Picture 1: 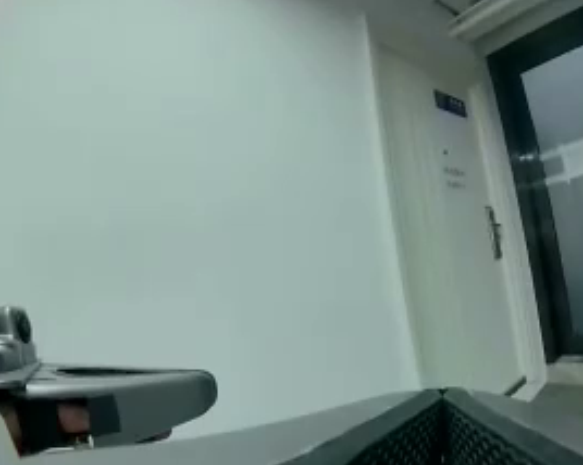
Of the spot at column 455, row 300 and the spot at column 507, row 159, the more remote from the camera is the spot at column 507, row 159.
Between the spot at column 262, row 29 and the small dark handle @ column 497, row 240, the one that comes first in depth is the spot at column 262, row 29.
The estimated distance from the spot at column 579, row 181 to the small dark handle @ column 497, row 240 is 72 cm.
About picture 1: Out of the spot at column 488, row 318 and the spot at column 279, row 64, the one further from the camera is the spot at column 488, row 318.
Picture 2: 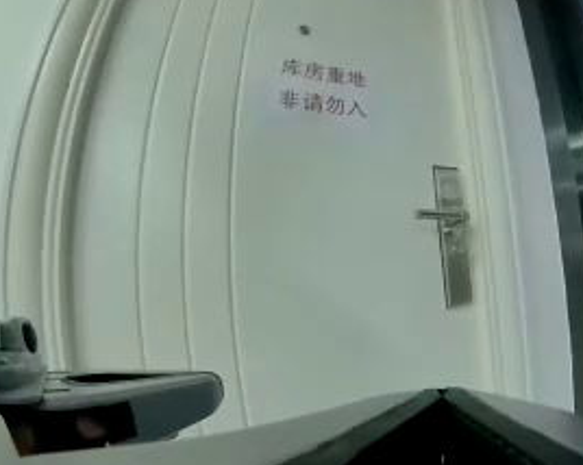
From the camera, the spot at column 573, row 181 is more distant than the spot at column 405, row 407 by 56 cm.
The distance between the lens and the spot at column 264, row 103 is 67 cm.
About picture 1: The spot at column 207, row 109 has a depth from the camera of 106 cm.
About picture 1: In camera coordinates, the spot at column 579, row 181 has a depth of 150 cm.
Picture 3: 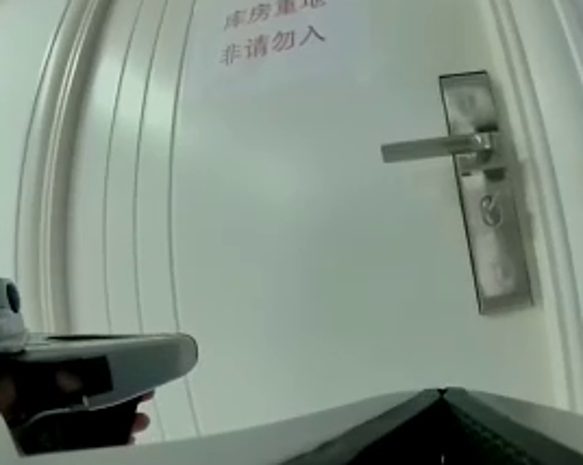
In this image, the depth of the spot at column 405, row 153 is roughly 35 cm.
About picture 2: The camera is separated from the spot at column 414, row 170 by 70 cm.
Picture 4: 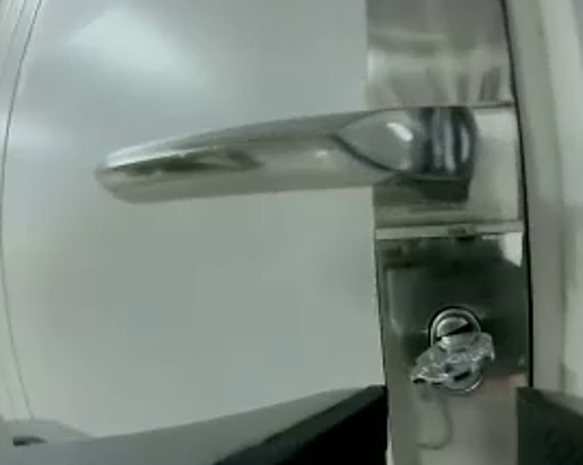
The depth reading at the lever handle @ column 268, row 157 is 10 cm.
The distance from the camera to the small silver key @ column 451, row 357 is 12 cm.
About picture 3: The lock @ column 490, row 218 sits 35 cm from the camera.
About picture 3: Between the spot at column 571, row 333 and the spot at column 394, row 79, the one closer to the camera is the spot at column 571, row 333.
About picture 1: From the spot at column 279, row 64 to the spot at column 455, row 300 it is 131 cm.
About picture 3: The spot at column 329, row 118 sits 46 cm from the camera.
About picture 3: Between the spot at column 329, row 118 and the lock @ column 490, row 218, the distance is 27 cm.
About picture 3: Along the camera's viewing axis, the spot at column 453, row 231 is 38 cm out.
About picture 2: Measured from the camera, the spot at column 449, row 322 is 65 cm away.
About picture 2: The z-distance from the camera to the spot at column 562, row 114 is 68 cm.
